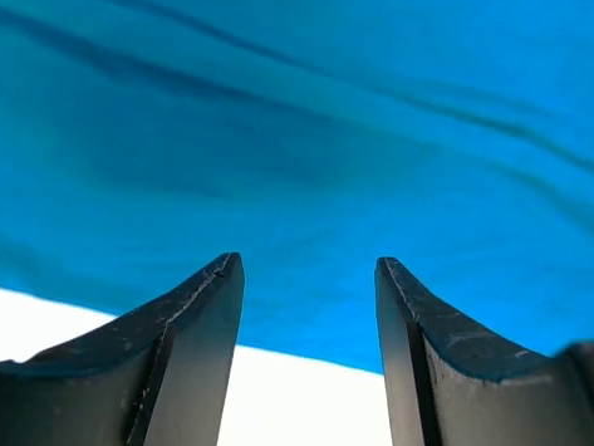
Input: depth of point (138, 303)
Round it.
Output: Approximately 20 cm.
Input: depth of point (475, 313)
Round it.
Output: Approximately 21 cm.
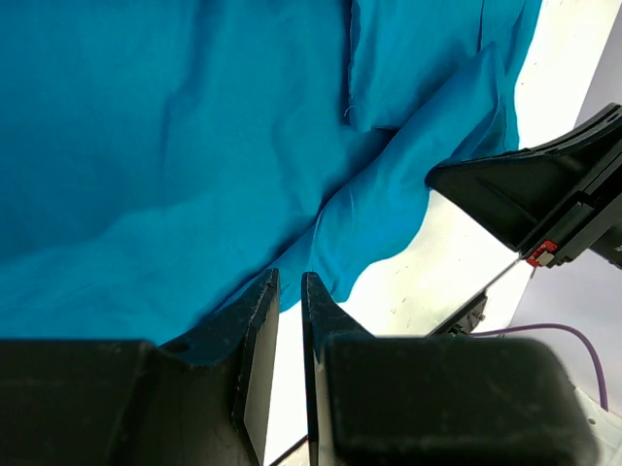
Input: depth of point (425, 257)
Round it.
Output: Approximately 39 cm.
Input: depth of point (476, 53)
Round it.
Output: Approximately 26 cm.
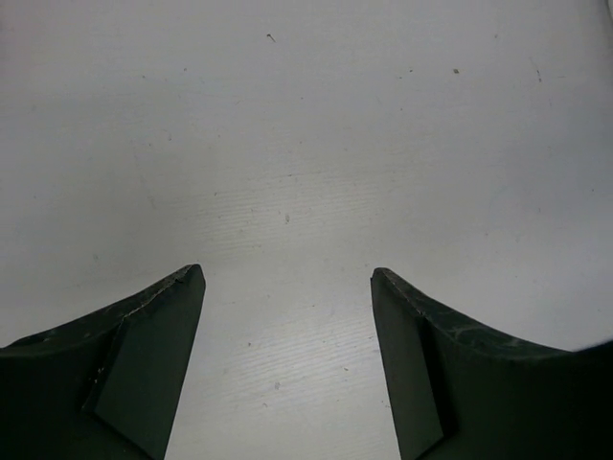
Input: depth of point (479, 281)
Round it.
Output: Approximately 39 cm.
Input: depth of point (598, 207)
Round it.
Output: Approximately 44 cm.
